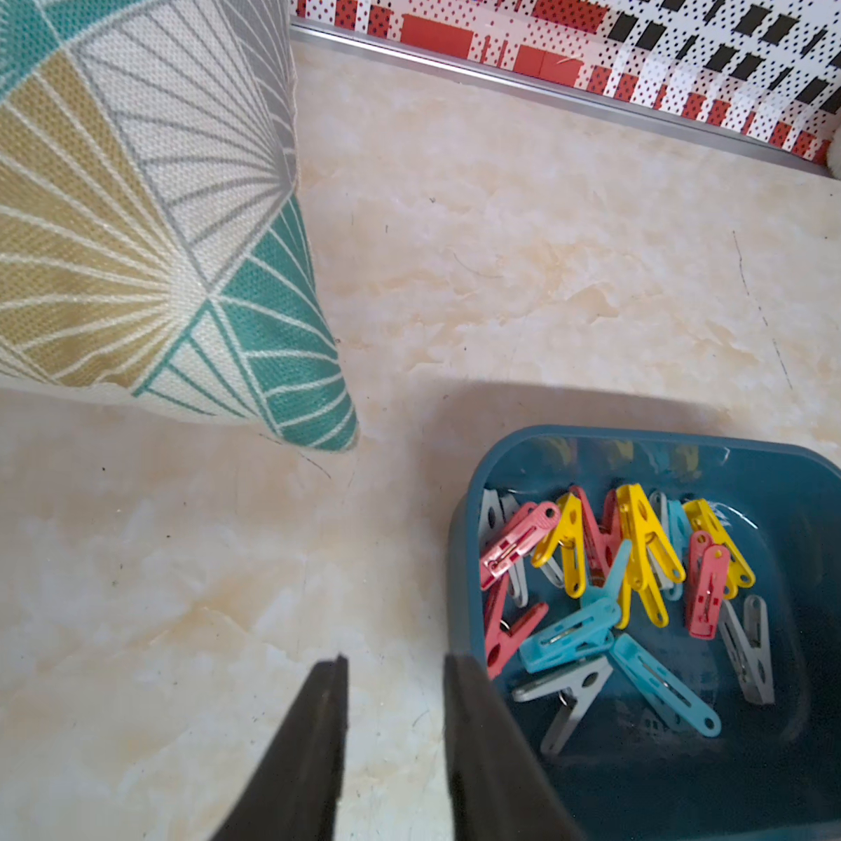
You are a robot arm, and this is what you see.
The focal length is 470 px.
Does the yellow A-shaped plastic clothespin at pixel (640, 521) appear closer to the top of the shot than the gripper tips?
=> yes
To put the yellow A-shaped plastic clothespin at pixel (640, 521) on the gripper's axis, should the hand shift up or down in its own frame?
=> down
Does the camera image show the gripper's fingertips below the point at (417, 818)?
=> no
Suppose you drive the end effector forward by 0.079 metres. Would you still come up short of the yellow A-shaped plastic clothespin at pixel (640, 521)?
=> yes
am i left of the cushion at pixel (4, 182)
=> no
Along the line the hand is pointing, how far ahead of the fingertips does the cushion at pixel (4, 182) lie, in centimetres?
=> approx. 8.4 centimetres
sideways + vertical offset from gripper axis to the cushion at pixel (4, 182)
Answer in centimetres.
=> left by 11.0 centimetres and up by 8.3 centimetres
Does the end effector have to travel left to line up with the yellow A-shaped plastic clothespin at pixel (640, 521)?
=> no
